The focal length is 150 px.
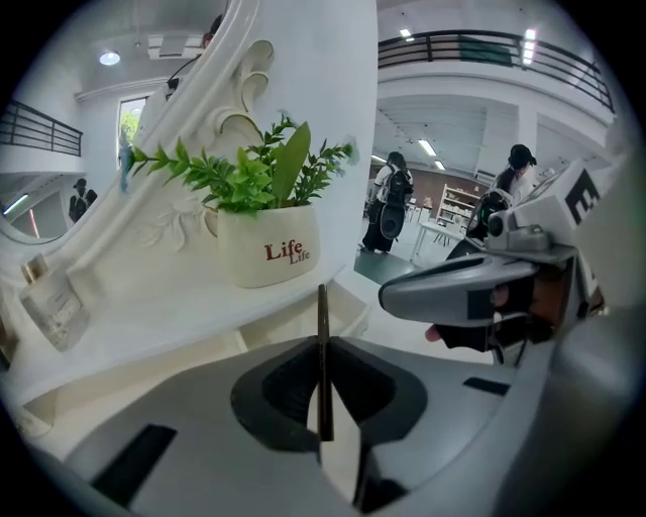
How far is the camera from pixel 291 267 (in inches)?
6.32

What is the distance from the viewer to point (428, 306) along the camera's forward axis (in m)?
0.08

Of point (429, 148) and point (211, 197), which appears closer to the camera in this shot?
point (211, 197)

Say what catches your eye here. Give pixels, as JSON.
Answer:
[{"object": "pencil", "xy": [321, 353]}]

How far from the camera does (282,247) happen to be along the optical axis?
0.14 meters

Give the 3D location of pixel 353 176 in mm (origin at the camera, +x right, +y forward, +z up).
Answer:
(95, 397, 239)

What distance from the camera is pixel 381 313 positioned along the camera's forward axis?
0.26 m

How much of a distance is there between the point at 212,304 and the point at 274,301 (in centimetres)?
6.3

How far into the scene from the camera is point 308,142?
133 millimetres

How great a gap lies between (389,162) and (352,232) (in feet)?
5.77

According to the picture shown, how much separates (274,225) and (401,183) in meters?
1.99

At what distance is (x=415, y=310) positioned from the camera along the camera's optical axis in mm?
89

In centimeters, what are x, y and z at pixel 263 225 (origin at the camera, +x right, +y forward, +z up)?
(-5.0, 12.8, 3.0)

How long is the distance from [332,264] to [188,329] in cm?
18.2

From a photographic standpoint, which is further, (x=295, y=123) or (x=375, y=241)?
(x=375, y=241)

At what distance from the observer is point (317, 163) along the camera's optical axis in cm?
15.4

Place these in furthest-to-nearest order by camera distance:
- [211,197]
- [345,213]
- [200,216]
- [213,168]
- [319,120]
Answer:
[345,213] > [319,120] > [200,216] > [211,197] > [213,168]

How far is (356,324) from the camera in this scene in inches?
5.62
